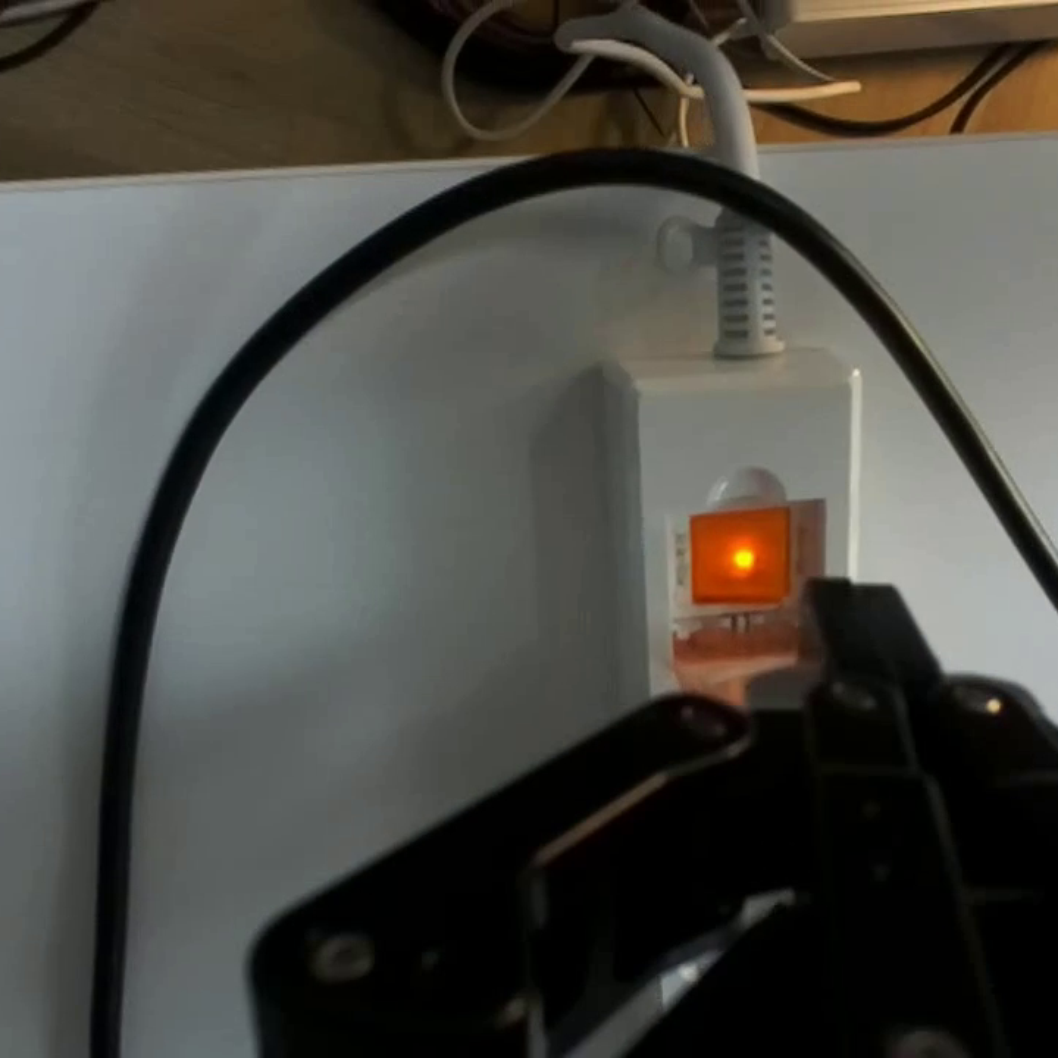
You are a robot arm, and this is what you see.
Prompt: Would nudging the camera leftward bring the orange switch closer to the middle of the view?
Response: no

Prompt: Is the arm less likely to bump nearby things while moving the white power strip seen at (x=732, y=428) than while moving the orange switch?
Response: no

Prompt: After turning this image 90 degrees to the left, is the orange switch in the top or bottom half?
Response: top

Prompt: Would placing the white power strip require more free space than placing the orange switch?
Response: yes

